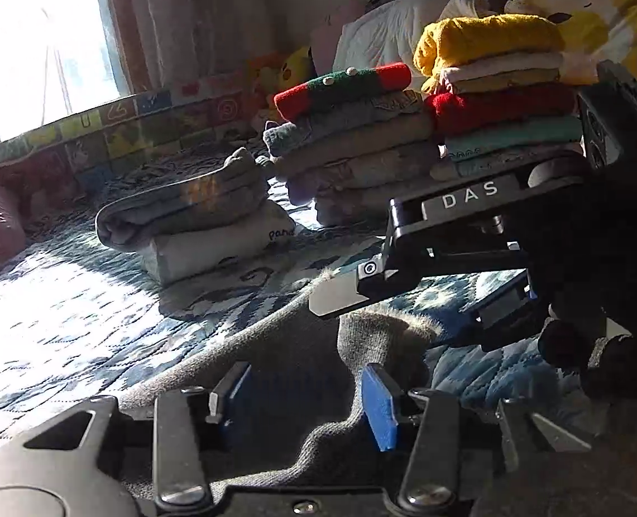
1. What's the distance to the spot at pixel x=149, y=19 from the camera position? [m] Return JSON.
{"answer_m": 1.568}
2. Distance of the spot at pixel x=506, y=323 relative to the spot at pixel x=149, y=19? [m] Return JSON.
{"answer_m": 1.974}
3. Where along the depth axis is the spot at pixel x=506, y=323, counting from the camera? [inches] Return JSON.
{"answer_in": 8.1}
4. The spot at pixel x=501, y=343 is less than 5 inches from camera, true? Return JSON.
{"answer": false}
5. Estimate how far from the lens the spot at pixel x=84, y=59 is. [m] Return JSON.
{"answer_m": 1.530}
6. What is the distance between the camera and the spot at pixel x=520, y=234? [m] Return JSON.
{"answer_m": 0.133}
